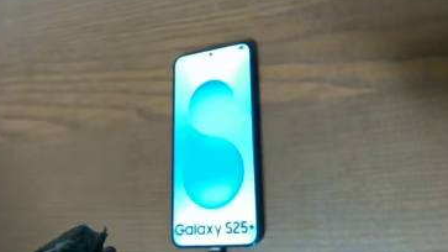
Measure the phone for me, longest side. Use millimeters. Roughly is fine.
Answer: 157 mm
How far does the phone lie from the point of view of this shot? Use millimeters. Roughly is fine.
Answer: 312 mm
